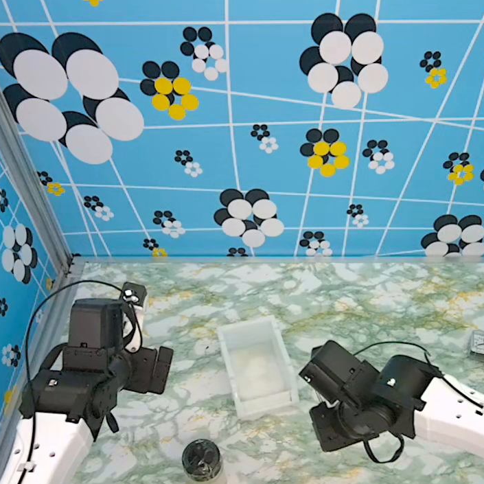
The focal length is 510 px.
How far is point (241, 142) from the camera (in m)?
1.032
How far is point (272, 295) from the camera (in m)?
1.165
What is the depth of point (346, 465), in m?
0.905
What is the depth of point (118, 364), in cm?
63.8
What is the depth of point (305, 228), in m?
1.210
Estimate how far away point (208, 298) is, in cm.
115.0
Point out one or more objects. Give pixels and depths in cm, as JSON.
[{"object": "white jar black lid", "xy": [202, 461], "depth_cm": 79.7}]
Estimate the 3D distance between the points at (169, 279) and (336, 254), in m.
0.418
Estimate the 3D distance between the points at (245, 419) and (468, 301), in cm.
57.5
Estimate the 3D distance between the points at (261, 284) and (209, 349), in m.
0.211
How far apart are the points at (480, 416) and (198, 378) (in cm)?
62.9
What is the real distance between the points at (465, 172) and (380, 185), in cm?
18.0
